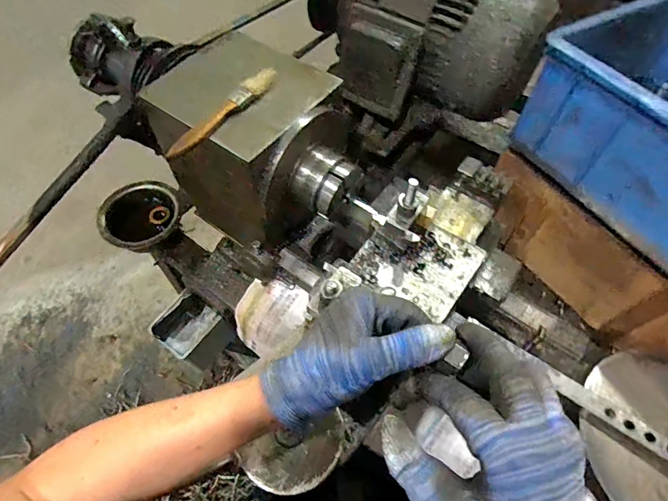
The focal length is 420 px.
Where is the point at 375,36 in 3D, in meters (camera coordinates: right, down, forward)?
(0.057, -0.300, 0.586)

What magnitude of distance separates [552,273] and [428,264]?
11.37 inches

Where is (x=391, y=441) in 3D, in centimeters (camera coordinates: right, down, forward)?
(3.2, 10.6, 23.2)

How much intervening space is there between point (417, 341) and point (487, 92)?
1.621 feet

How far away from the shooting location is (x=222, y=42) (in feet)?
1.639

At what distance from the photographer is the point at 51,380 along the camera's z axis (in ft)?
3.950

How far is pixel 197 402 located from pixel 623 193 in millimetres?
490

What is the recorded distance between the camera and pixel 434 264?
0.451 m

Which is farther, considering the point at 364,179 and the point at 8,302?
the point at 8,302

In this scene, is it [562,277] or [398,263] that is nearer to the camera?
[398,263]

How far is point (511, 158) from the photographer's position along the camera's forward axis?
585 mm

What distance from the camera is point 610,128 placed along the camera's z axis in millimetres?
463

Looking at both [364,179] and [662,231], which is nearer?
[662,231]

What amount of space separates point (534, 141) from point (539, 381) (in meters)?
0.391

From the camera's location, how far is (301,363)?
0.269m

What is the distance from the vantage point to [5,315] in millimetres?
1351

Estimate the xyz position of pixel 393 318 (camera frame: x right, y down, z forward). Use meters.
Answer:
(0.040, 0.045, 0.282)

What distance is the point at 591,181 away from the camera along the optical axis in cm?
50.8

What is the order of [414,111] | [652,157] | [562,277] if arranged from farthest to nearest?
[414,111], [562,277], [652,157]

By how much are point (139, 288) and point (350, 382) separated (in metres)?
1.437

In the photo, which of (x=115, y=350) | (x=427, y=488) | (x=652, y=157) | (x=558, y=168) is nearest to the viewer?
(x=427, y=488)

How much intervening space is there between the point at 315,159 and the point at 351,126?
294 mm

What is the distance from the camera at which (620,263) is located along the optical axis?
0.529 meters
